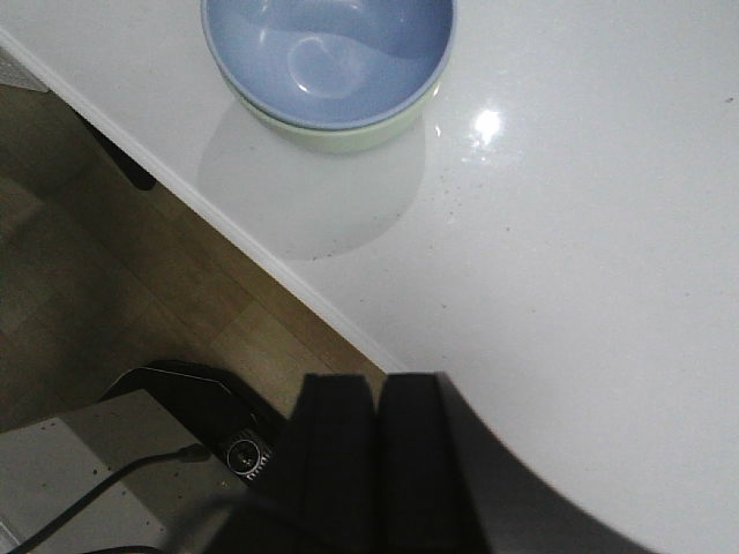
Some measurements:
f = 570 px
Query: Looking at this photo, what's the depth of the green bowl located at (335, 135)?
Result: 11.7 inches.
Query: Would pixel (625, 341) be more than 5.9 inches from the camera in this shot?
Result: Yes.
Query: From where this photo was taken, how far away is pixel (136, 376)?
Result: 43.2 inches.
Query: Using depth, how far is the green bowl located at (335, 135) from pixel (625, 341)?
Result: 7.6 inches.
